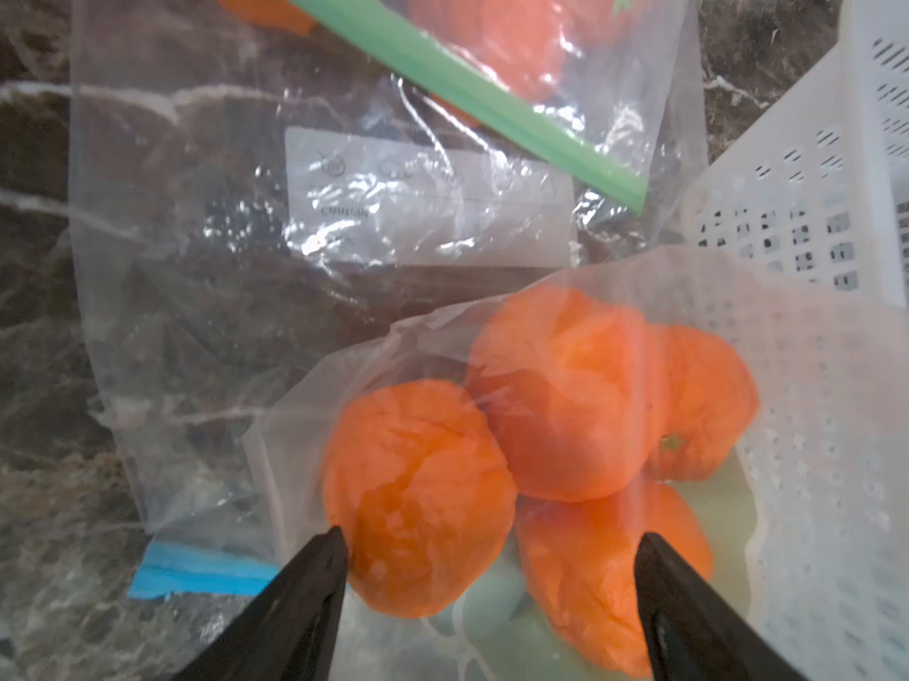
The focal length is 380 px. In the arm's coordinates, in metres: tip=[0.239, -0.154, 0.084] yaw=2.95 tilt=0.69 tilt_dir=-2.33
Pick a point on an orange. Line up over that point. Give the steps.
Orange: at (418, 488)
Where the gripper would land: (468, 537)
Error right in the picture ≈ -0.014 m
Error up in the picture ≈ 0.013 m
Picture right, in the arm's axes = (cos(yaw), sin(yaw)) = (cos(2.95), sin(2.95)) = (-0.982, 0.190)
Picture up, in the arm's axes = (-sin(yaw), cos(yaw)) = (-0.190, -0.982)
Move = error right * picture right + error up * picture up = -0.014 * (-0.982, 0.190) + 0.013 * (-0.190, -0.982) = (0.011, -0.015) m
New position = tip + move = (0.239, -0.154) + (0.011, -0.015) = (0.250, -0.169) m
Distance to move = sqrt(0.011^2 + (-0.015)^2) = 0.019 m
Lined up before moving (within 0.02 m)? 0.019 < 0.02, so yes
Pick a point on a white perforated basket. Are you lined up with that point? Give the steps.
White perforated basket: at (873, 188)
Where the gripper would land: (468, 537)
Error right in the picture ≈ 0.126 m
Error up in the picture ≈ 0.099 m
Picture right, in the arm's axes = (cos(yaw), sin(yaw)) = (cos(2.95), sin(2.95)) = (-0.982, 0.190)
Picture up, in the arm's axes = (-sin(yaw), cos(yaw)) = (-0.190, -0.982)
Move = error right * picture right + error up * picture up = 0.126 * (-0.982, 0.190) + 0.099 * (-0.190, -0.982) = (-0.143, -0.073) m
New position = tip + move = (0.239, -0.154) + (-0.143, -0.073) = (0.096, -0.227) m
Distance to move = sqrt((-0.143)^2 + (-0.073)^2) = 0.161 m
Lined up (within 0.02 m)? 0.161 >= 0.02, so no
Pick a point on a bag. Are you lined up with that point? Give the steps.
Bag: at (888, 391)
Where the gripper would land: (468, 537)
Error right in the picture ≈ 0.138 m
Error up in the picture ≈ 0.036 m
Picture right, in the arm's axes = (cos(yaw), sin(yaw)) = (cos(2.95), sin(2.95)) = (-0.982, 0.190)
Picture up, in the arm's axes = (-sin(yaw), cos(yaw)) = (-0.190, -0.982)
Move = error right * picture right + error up * picture up = 0.138 * (-0.982, 0.190) + 0.036 * (-0.190, -0.982) = (-0.142, -0.009) m
New position = tip + move = (0.239, -0.154) + (-0.142, -0.009) = (0.097, -0.163) m
Distance to move = sqrt((-0.142)^2 + (-0.009)^2) = 0.142 m
Lined up (within 0.02 m)? 0.142 >= 0.02, so no
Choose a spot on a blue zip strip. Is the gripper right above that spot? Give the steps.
Blue zip strip: at (176, 568)
Where the gripper would land: (468, 537)
Error right in the picture ≈ -0.079 m
Error up in the picture ≈ -0.016 m
Picture right, in the arm's axes = (cos(yaw), sin(yaw)) = (cos(2.95), sin(2.95)) = (-0.982, 0.190)
Picture up, in the arm's axes = (-sin(yaw), cos(yaw)) = (-0.190, -0.982)
Move = error right * picture right + error up * picture up = -0.079 * (-0.982, 0.190) + (-0.016) * (-0.190, -0.982) = (0.081, 0.001) m
New position = tip + move = (0.239, -0.154) + (0.081, 0.001) = (0.320, -0.153) m
Distance to move = sqrt(0.081^2 + 0.001^2) = 0.081 m
Lined up (within 0.02 m)? 0.081 >= 0.02, so no
